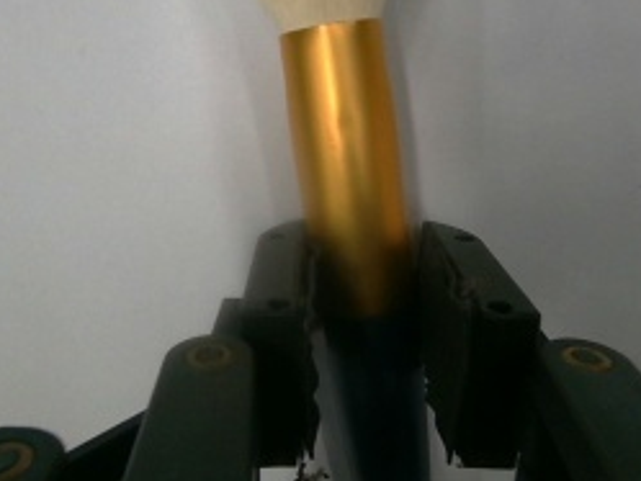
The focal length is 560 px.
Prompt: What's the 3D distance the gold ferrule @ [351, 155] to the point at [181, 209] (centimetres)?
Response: ~3.9 centimetres

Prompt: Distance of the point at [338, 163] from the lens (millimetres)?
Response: ~80 millimetres

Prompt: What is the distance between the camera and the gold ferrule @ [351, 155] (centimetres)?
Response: ~8.0 centimetres

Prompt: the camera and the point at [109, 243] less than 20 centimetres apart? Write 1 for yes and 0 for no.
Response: 1

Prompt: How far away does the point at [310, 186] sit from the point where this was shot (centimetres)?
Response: ~8.3 centimetres

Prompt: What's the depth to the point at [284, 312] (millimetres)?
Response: ~70 millimetres

